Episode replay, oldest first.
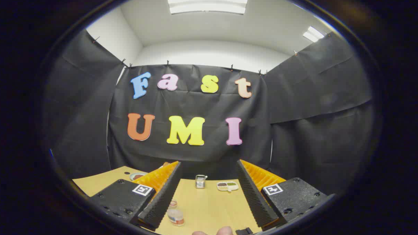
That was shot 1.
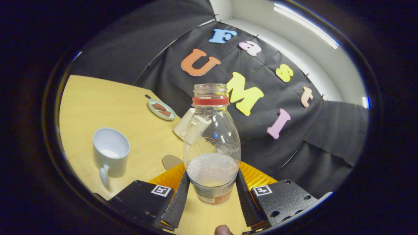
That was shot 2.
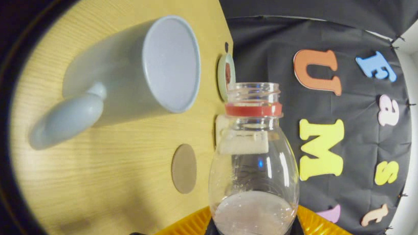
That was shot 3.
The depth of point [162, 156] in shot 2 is thirty-three centimetres.
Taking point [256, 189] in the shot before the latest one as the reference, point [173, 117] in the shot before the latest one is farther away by fifty-seven centimetres.
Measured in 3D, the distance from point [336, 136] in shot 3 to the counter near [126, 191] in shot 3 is ninety-seven centimetres.
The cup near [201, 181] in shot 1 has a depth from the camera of seventy centimetres.
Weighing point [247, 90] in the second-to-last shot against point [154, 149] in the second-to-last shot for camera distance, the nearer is point [154, 149] in the second-to-last shot.
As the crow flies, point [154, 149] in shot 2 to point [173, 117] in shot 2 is thirty-four centimetres.
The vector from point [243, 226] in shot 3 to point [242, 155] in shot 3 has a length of five centimetres.
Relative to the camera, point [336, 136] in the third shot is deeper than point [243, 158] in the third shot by sixty-three centimetres.
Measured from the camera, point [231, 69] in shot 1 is one hundred thirty-one centimetres away.
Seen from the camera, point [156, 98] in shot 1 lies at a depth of one hundred fourteen centimetres.
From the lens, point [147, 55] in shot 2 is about seventy-four centimetres away.
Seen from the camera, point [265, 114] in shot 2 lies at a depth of eighty-three centimetres.
